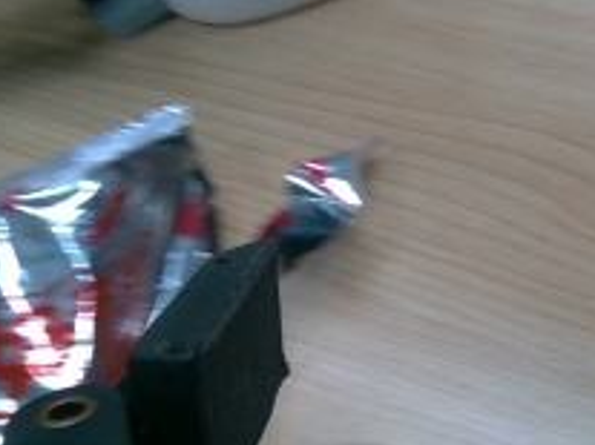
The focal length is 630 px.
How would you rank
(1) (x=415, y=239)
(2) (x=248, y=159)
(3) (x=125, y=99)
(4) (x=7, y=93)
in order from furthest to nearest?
(4) (x=7, y=93), (3) (x=125, y=99), (2) (x=248, y=159), (1) (x=415, y=239)

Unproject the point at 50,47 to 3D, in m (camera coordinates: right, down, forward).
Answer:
(-0.122, -0.088, 0.346)

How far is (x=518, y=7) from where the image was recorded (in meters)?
0.267

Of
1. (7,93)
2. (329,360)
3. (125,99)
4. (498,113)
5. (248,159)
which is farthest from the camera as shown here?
(7,93)

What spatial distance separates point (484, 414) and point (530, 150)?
0.323ft

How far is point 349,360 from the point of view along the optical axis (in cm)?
17.4

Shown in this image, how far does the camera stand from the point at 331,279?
0.194 meters

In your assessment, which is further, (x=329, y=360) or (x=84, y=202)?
(x=84, y=202)

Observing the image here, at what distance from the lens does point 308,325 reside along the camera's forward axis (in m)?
0.185

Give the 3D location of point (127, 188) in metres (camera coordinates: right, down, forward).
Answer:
(-0.053, -0.011, 0.214)

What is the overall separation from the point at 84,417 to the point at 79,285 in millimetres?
135

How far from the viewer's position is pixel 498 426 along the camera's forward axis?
0.487 feet

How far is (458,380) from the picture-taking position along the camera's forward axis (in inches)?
6.29

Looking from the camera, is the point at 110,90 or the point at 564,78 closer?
the point at 564,78

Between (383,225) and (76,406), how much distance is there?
14.2 centimetres

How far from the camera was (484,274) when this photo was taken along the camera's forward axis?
17.9 cm

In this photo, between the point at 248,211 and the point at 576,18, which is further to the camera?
the point at 576,18

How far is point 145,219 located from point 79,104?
118 mm

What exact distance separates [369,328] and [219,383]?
0.355 feet

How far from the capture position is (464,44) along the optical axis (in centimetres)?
25.8

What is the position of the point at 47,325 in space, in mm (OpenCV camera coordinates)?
(-70, 30, 192)

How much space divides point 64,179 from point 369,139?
0.105m

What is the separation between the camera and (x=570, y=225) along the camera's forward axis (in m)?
0.182
